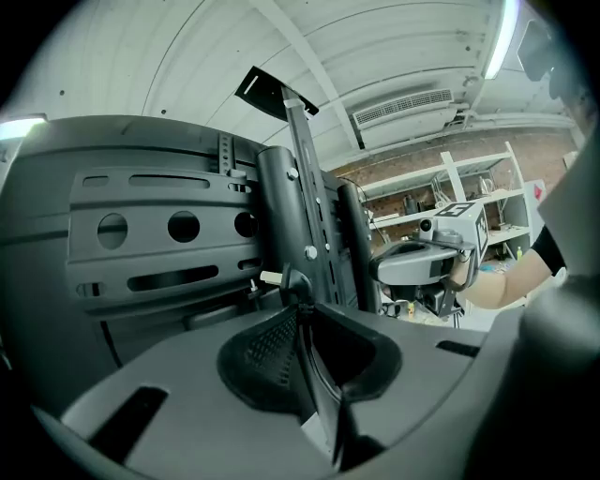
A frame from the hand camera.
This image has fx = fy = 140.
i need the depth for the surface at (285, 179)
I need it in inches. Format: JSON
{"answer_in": 5.8}
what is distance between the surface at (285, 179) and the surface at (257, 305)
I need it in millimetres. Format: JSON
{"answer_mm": 176}
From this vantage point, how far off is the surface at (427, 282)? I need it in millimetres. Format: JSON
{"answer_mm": 120}
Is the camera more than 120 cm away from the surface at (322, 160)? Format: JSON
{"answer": true}
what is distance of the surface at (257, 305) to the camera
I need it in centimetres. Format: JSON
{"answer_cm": 19.4}
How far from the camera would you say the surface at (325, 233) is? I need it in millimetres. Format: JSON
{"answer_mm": 265}
